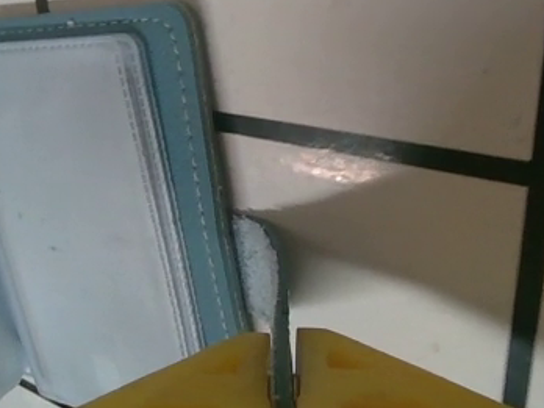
I need to center on the card holder at column 3, row 213. Shift left or right? left
